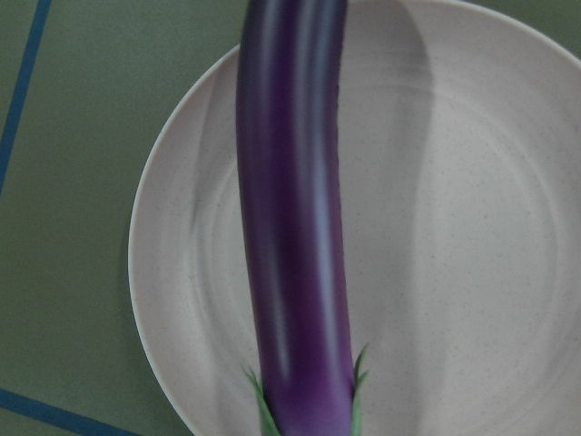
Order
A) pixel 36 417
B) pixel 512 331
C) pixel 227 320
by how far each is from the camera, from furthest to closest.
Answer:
pixel 36 417 > pixel 227 320 > pixel 512 331

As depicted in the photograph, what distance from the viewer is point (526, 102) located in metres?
0.191

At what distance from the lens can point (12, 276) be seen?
0.817ft

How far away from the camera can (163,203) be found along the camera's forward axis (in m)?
0.210

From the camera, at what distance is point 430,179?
0.663 feet

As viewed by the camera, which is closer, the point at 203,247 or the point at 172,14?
the point at 203,247

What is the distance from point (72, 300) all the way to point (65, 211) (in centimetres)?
5.2

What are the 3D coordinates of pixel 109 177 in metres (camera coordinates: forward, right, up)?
(0.243, -0.105, 0.025)

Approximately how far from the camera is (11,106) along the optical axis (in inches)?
10.39

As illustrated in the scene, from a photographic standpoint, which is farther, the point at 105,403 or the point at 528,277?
the point at 105,403

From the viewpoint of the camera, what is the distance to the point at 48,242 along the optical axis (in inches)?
9.71

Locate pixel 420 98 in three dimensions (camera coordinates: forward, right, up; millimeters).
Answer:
(206, 63, 59)

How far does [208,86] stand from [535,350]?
0.191 meters

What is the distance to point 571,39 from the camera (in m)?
0.201

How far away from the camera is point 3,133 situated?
26.3cm

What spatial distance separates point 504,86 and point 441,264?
0.086 meters

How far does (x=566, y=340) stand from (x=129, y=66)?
0.874 ft

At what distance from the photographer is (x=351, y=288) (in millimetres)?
203

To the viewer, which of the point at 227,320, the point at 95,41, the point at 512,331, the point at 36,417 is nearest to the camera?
the point at 512,331

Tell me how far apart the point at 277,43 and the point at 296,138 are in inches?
1.51

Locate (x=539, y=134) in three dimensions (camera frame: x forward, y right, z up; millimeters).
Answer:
(191, 113, 39)

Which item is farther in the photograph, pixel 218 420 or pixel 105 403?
pixel 105 403

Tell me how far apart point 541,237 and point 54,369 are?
0.857ft
